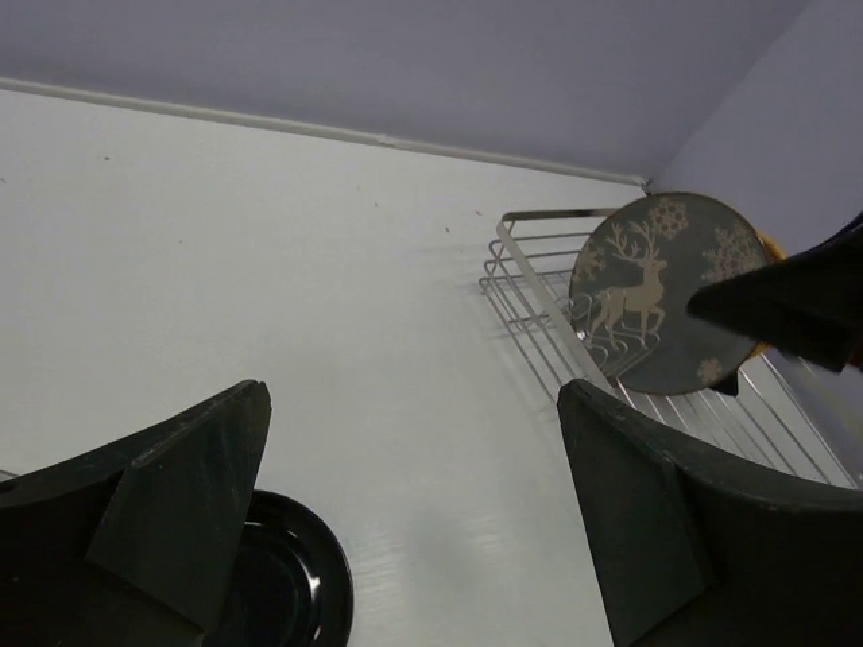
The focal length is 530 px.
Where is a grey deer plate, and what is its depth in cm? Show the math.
Location: (666, 245)
Edges: (651, 392), (680, 193)
Apparent size = √((680 − 651)² + (392 − 193)²) = 201 px
True size ≈ 20.8 cm
Distance from the camera = focal length × true size ÷ apparent size = 530 × 20.8 ÷ 201 = 54.8 cm
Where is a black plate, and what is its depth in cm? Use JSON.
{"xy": [291, 587], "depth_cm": 35.8}
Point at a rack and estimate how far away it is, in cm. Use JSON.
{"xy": [762, 425], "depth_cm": 67.5}
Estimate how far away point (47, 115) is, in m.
0.54
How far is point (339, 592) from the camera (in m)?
0.36
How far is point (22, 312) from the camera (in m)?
0.41
